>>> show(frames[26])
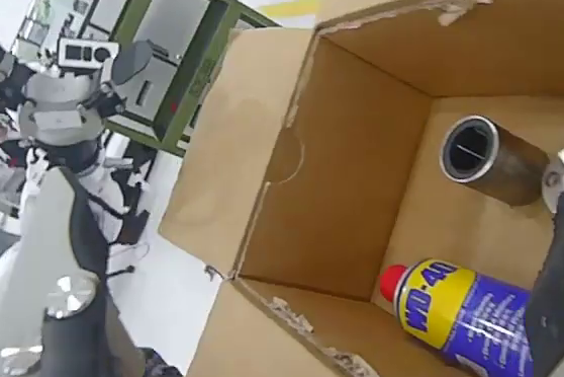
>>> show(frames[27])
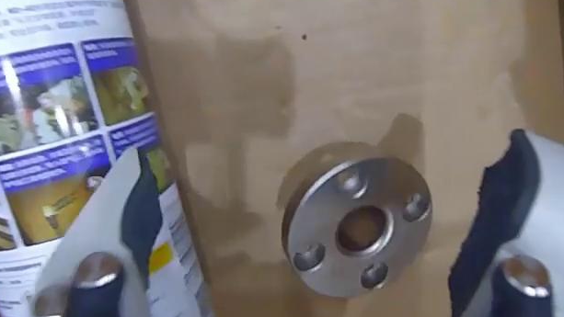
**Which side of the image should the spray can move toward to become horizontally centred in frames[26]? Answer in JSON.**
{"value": "left"}

